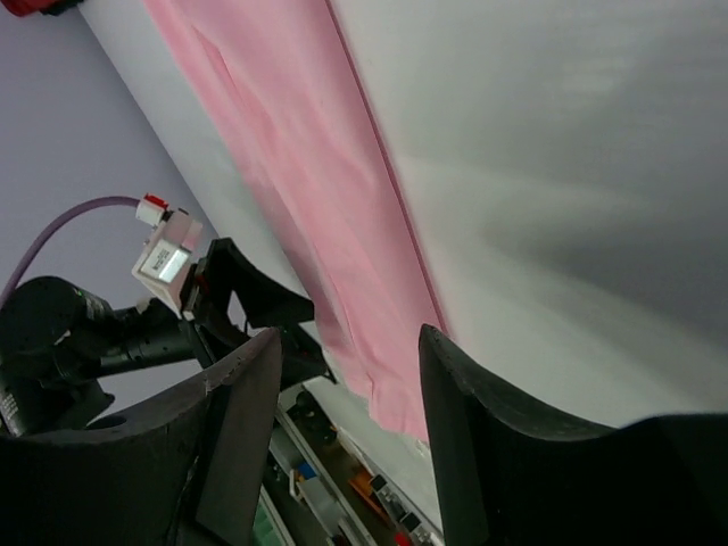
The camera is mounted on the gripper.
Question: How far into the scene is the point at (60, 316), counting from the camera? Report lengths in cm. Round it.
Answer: About 31 cm from the camera.

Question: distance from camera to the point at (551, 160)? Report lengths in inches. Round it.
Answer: Looks like 5 in.

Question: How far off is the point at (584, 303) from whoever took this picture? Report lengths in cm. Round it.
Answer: It's roughly 14 cm from the lens.

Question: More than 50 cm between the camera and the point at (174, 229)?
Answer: No.

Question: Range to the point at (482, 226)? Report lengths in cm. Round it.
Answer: It's 16 cm away.

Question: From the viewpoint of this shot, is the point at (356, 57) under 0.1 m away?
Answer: No.

